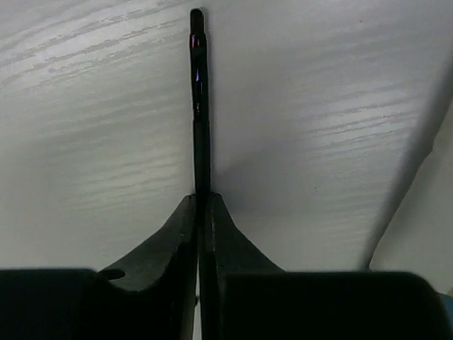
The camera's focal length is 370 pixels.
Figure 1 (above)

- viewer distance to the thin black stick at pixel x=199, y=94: 130 mm
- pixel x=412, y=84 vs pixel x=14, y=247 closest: pixel x=412, y=84
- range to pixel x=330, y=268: 162 mm
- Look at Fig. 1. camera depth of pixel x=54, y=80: 136 mm
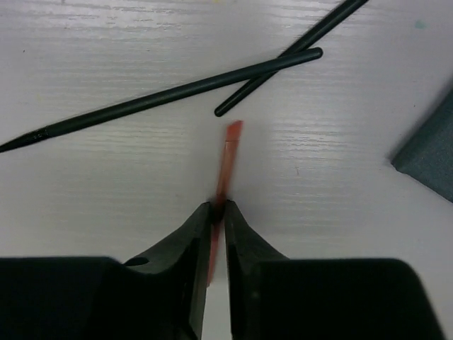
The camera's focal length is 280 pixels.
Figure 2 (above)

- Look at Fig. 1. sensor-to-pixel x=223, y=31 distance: 124 mm
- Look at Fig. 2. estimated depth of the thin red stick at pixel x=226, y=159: 137 mm
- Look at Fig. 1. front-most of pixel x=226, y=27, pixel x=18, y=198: pixel x=226, y=27
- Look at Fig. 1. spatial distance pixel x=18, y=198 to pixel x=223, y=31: 113 mm
